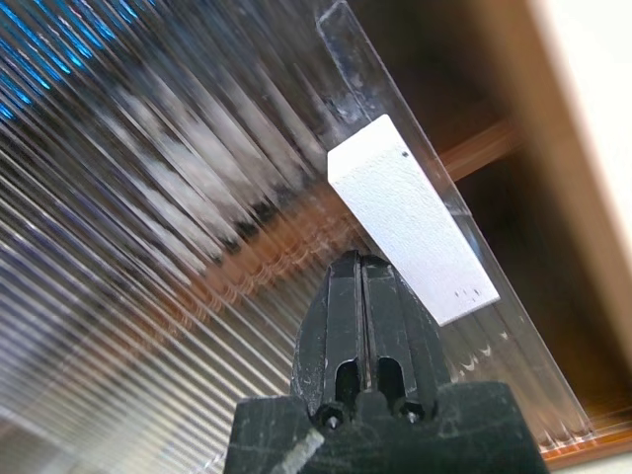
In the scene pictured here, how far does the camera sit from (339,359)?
0.070 meters

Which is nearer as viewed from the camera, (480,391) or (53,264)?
(480,391)

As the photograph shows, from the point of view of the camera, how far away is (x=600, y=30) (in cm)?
10.1

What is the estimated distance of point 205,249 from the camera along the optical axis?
0.123 m

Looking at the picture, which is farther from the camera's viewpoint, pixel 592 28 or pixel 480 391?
pixel 592 28

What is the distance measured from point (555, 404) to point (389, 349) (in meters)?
0.105

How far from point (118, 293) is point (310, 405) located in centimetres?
9.2

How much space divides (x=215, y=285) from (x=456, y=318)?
0.077 metres

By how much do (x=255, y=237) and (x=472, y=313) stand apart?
72 mm

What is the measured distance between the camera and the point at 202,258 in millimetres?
124

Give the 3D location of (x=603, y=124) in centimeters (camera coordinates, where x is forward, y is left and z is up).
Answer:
(10.9, -8.3, 3.2)

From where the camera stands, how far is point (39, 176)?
0.113m

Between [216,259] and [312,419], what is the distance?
77mm

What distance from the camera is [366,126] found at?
0.323 ft

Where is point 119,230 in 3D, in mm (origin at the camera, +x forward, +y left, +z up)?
(114, 57, 2)

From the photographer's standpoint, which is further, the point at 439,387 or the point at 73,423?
the point at 73,423

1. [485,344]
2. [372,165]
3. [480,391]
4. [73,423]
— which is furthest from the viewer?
[73,423]

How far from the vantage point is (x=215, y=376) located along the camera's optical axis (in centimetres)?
14.4

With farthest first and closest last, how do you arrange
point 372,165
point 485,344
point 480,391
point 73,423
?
point 73,423, point 485,344, point 372,165, point 480,391

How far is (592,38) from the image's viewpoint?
101mm

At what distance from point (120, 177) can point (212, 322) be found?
5.6cm

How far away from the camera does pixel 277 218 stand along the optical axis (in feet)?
0.396

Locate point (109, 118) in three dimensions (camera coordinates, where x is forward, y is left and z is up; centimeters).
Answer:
(10.3, 5.4, 3.2)
